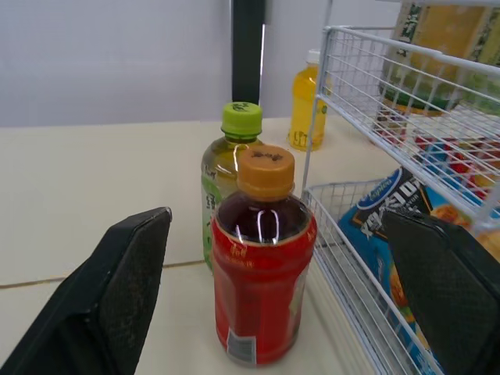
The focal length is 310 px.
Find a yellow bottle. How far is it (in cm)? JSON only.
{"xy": [305, 82], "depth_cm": 48.1}
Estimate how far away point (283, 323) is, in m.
0.20
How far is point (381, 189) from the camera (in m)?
0.27
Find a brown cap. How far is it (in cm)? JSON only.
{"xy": [266, 167], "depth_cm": 15.7}
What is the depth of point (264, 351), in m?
0.21
